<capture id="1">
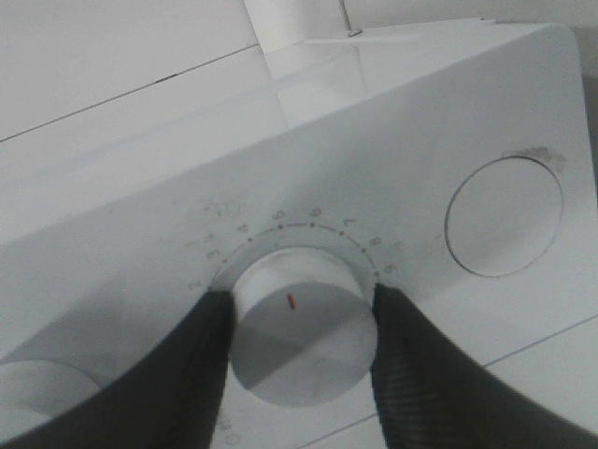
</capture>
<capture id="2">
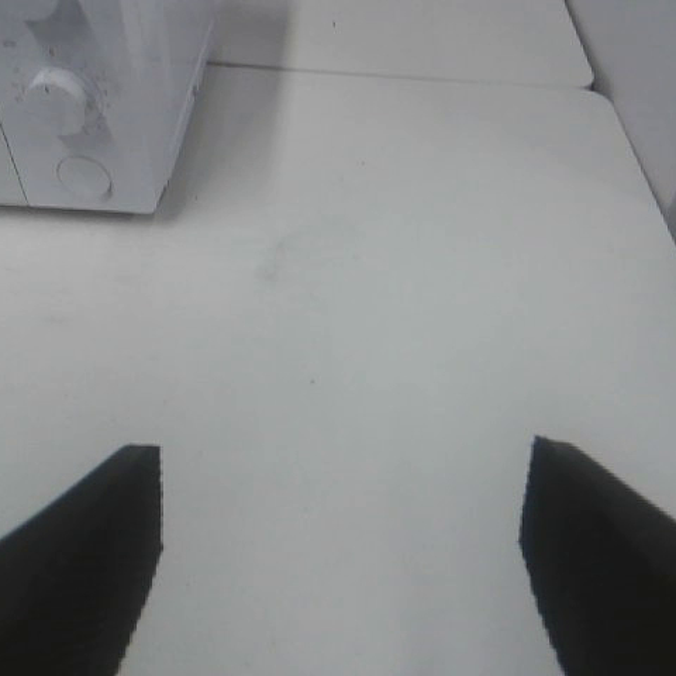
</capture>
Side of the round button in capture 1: right.
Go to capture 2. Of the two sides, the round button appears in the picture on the left.
